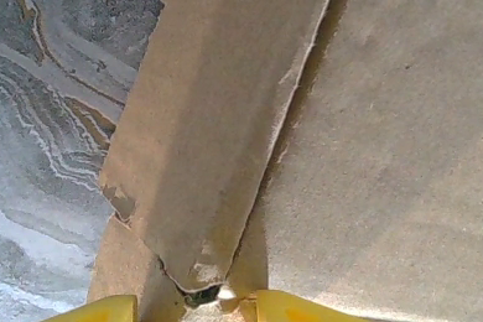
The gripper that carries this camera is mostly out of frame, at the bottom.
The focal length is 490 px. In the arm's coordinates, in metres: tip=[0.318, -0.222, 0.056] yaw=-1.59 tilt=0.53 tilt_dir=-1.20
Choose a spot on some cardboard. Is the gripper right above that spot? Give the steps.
Cardboard: pixel (478, 247)
Going straight down, the gripper lands at: (192, 319)
Offset right in the picture ≈ 0.091 m
Offset up in the picture ≈ -0.007 m (measured in the arm's xy plane; from this camera angle, the point appears above the landing spot)
Picture right, in the arm's axes = (cos(yaw), sin(yaw)) = (cos(-1.59), sin(-1.59)) = (-0.019, -1.000)
Picture up, in the arm's axes = (-sin(yaw), cos(yaw)) = (1.000, -0.019)
Move = offset right · picture right + offset up · picture up = 0.091 · (-0.019, -1.000) + (-0.007) · (1.000, -0.019) = (-0.009, -0.091) m
Target = tip + move = (0.318, -0.222) + (-0.009, -0.091) = (0.309, -0.313) m
Length of the move = √((-0.009)² + (-0.091)²) = 0.091 m
Lined up (within 0.02 m)? 0.091 ≥ 0.02, so no
